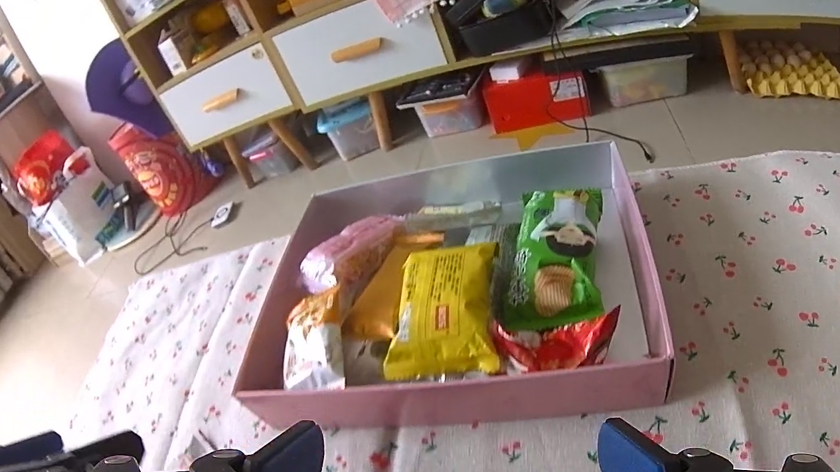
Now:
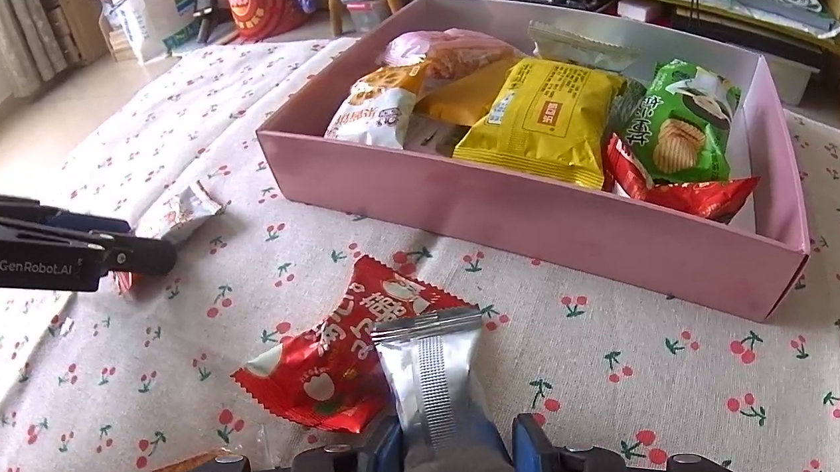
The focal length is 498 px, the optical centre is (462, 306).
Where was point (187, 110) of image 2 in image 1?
[157, 351]
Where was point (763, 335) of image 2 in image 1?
[667, 415]
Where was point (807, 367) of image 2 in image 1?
[710, 426]
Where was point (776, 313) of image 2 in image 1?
[673, 393]
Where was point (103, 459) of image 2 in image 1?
out of view
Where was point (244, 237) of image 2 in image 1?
hidden
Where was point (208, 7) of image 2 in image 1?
[125, 195]
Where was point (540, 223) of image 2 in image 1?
[464, 405]
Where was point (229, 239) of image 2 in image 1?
out of view
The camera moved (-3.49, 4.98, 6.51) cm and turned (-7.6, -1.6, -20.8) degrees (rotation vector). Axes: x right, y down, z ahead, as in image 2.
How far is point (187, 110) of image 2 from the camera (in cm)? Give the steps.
In image 1: (157, 351)
Lens distortion: too large to triangulate
Depth ≈ 34.8 cm
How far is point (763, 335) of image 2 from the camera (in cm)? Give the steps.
In image 1: (667, 415)
Lens distortion: too large to triangulate
Depth ≈ 18.4 cm
